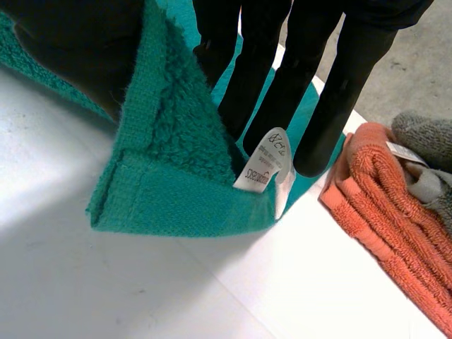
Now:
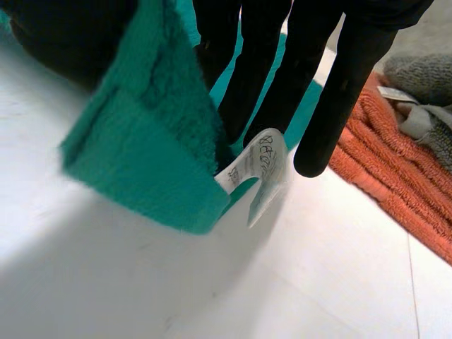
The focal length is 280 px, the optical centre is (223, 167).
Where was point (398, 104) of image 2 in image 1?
[408, 164]
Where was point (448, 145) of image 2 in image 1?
out of view
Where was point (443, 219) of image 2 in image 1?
[444, 289]
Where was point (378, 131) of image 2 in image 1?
[387, 189]
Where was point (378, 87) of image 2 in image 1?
[387, 143]
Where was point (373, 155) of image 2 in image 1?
[378, 212]
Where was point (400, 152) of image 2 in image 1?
[407, 213]
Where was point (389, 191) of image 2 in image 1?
[391, 252]
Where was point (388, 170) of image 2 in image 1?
[392, 230]
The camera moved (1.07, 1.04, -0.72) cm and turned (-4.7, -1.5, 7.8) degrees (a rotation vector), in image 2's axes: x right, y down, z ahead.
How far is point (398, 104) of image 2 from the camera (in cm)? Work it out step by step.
Match in image 1: (408, 164)
Lens distortion: small
With the camera's turn undone = (408, 164) rotated by (4.7, 1.5, -7.8) degrees = (416, 114)
Parallax in x = 416 - 398 = 18 px
Pixels from centre = 416 - 223 = 193 px
Depth = (focal length * move right - pixels from centre * move ahead) / parallax = (280 * 1.07 - 193 * (-0.72)) / 18 = (299.6 - (-138.96)) / 18 = 438.56 / 18 = 24.4 cm
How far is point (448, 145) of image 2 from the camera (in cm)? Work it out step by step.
Match in image 1: out of view, so can't triangulate
Depth by eye ≈ 20.6 cm
